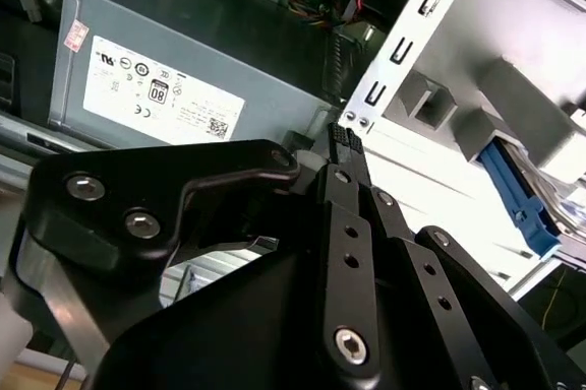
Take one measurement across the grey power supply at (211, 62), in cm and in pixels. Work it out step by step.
True size ≈ 14.8 cm
Opposite edges: (58, 44), (339, 77)
Size in pixels = √((339 - 58)² + (77 - 44)²) = 283 px
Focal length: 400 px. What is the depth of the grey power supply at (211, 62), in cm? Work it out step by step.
Distance = focal length · true size / size in pixels = 400 · 14.8 / 283 = 20.9 cm
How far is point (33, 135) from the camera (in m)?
0.213
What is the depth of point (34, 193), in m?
0.068
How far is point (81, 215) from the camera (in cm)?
6.7
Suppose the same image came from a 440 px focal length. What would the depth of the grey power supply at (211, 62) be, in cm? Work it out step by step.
Distance = focal length · true size / size in pixels = 440 · 14.8 / 283 = 23.0 cm
